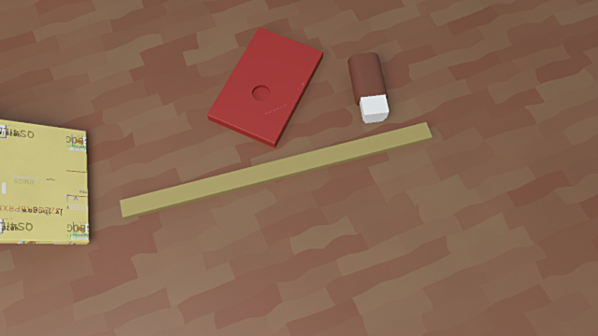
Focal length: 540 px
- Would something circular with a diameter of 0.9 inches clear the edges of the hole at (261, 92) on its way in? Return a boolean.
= false
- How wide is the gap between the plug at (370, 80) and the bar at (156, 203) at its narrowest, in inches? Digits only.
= 0.4
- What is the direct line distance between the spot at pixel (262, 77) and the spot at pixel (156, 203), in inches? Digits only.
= 4.6
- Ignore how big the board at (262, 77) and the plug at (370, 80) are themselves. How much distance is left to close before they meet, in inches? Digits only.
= 0.8
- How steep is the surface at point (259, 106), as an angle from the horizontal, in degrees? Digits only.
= 0
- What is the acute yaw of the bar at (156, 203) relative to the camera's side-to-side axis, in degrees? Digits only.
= 16
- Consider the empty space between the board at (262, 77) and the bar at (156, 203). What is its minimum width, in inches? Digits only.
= 0.4
